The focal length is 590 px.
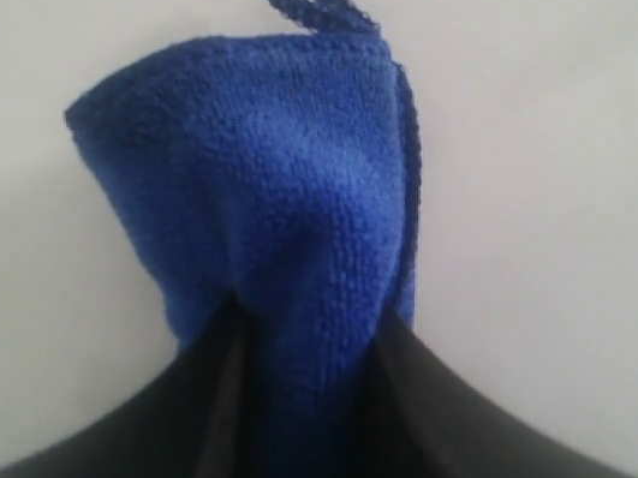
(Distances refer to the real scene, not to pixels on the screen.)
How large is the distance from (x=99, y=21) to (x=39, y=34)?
1.6 cm

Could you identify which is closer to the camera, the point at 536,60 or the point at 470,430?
the point at 470,430

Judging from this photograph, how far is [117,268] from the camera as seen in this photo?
155mm

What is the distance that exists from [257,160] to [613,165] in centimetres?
11.0

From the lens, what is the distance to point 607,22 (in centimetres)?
16.3

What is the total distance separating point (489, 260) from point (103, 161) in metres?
0.101

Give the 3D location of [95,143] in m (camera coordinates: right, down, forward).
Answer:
(-0.041, -0.017, 0.107)

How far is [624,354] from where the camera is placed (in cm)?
16.0

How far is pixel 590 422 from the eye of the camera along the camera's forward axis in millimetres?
159

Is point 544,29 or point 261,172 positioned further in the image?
point 544,29

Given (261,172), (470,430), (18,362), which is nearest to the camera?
(470,430)

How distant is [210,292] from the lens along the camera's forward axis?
0.385 ft

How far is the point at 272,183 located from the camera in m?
0.098

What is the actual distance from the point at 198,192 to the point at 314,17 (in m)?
0.072

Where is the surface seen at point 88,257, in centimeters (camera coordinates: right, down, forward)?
(-6.1, 0.5, 15.5)

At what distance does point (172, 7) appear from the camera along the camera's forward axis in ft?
0.518

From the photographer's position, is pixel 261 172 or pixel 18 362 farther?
pixel 18 362

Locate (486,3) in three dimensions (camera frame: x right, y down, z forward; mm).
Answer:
(46, -65, 161)

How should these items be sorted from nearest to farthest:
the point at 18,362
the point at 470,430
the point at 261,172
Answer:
the point at 470,430
the point at 261,172
the point at 18,362

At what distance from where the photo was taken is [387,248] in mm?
106

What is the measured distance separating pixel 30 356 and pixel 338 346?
0.096 metres

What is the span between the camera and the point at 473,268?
159 mm

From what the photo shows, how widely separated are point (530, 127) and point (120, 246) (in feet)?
0.375
